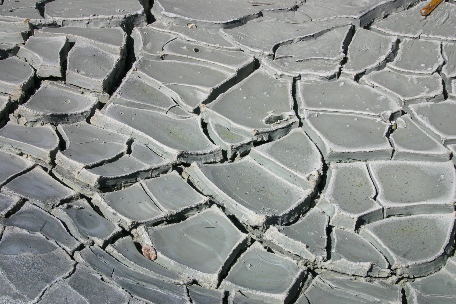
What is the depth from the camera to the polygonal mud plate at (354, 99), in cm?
225.4
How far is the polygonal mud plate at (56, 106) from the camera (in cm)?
212.1
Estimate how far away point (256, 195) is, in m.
2.004
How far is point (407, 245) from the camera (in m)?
1.972
